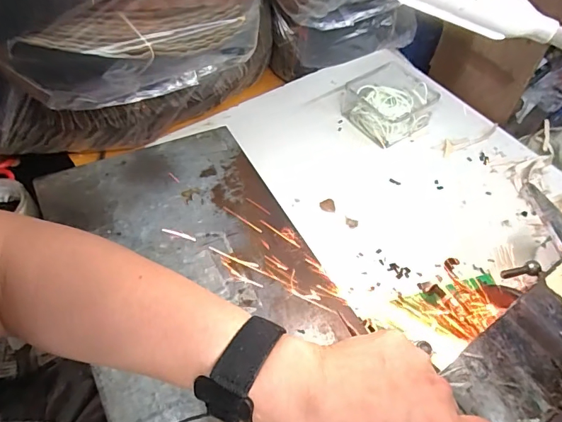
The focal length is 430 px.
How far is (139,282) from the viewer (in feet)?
0.844

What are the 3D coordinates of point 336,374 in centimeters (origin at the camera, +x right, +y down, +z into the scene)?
(3.1, 9.0, 23.8)

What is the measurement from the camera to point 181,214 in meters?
0.519

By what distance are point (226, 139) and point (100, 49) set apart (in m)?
0.211

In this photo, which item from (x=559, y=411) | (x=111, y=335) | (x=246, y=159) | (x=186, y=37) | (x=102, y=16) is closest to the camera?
(x=111, y=335)

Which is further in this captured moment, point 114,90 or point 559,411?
point 114,90

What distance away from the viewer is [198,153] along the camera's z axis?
1.867 ft

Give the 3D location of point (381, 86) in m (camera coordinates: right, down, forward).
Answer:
(0.145, -0.180, 0.624)

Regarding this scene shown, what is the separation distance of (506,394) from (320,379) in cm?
13.0

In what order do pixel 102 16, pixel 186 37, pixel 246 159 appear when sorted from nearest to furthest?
pixel 102 16
pixel 186 37
pixel 246 159

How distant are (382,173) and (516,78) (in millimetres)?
1245

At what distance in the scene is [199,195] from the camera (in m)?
0.531

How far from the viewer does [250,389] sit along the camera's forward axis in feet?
0.750

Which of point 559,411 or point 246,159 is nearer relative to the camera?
point 559,411

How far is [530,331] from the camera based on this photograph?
305 mm

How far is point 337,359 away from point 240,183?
0.336 metres

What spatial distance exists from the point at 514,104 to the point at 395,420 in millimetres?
1691

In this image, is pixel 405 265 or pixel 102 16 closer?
pixel 102 16

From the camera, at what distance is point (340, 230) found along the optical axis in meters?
0.518

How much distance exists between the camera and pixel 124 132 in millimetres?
628

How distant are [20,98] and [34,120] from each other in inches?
1.29

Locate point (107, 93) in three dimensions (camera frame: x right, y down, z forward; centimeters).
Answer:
(-18.4, -12.5, 45.8)

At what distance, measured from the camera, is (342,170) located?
572 millimetres
